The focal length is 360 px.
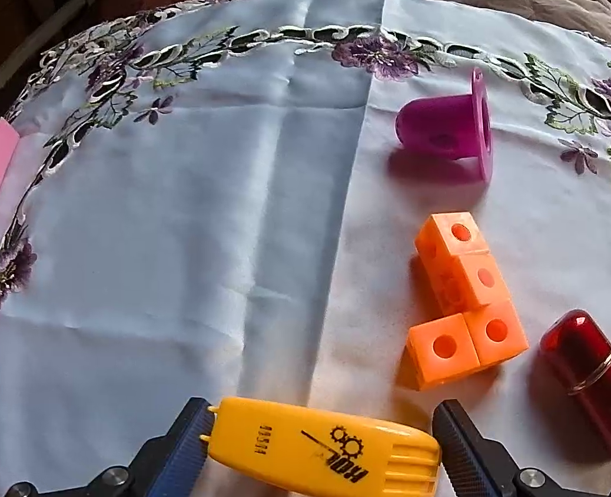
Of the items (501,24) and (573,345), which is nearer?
(573,345)

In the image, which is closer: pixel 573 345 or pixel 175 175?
pixel 573 345

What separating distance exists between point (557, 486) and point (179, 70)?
0.30 m

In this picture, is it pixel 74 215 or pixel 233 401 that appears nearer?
pixel 233 401

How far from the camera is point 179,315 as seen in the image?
5.50 inches

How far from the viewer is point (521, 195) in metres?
0.15

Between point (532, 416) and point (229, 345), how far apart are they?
0.12 metres

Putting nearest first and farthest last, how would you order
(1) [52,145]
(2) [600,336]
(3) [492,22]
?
(2) [600,336] → (1) [52,145] → (3) [492,22]

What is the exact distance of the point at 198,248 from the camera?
15.5cm

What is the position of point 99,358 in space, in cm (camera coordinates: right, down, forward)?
(-9.0, 4.4, 13.3)

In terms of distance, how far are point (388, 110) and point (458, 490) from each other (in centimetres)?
18.1

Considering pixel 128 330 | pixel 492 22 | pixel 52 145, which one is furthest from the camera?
pixel 492 22

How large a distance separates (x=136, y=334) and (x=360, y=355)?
92 mm

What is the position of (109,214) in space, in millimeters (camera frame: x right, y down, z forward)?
(-103, -21, 172)

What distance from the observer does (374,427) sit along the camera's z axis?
0.287ft

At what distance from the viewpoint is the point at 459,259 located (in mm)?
117

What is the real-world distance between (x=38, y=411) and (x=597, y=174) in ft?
1.05

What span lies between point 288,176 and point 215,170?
38 mm

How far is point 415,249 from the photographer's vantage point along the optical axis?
145 millimetres

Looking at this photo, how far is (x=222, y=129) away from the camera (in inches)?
7.56

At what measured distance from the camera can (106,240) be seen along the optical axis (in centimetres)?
16.3

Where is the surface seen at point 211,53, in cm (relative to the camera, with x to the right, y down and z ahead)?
(-7.1, -15.0, 24.0)

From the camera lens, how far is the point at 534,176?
0.16m
